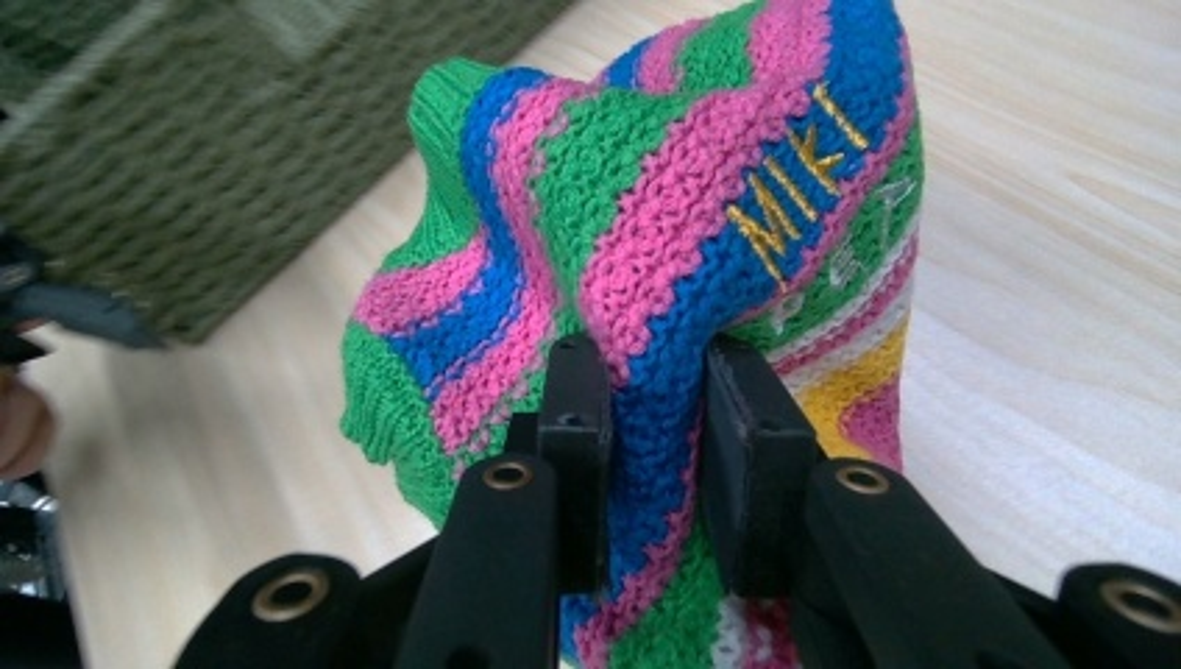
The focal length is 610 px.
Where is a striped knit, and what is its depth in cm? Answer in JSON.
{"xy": [675, 202], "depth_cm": 8.6}
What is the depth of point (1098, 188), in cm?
20.2
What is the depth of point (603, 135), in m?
0.090
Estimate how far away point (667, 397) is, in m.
0.087
